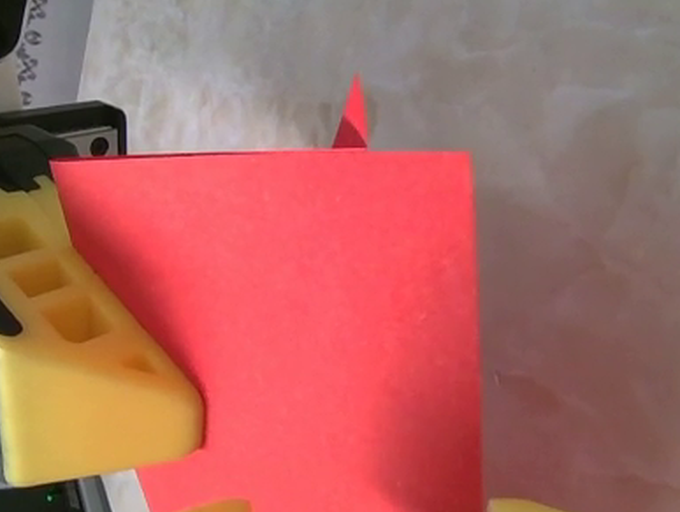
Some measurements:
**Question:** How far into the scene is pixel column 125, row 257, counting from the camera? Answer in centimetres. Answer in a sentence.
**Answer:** The camera is separated from pixel column 125, row 257 by 12.5 centimetres.

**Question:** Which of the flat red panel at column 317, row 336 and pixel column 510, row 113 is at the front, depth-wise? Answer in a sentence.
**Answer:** Of the two, the flat red panel at column 317, row 336 and pixel column 510, row 113, the one nearest the camera is the flat red panel at column 317, row 336.

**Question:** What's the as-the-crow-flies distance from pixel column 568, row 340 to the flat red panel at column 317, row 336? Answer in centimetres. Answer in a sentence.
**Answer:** As the crow flies, pixel column 568, row 340 to the flat red panel at column 317, row 336 is 6.4 centimetres.

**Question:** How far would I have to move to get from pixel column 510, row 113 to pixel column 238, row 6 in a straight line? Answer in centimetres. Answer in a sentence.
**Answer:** From pixel column 510, row 113 to pixel column 238, row 6 it is 20.2 centimetres.

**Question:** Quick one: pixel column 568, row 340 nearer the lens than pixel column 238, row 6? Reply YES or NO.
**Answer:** YES

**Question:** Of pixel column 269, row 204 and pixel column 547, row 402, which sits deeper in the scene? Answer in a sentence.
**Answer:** For pixel column 269, row 204 versus pixel column 547, row 402, the deeper object is pixel column 547, row 402.

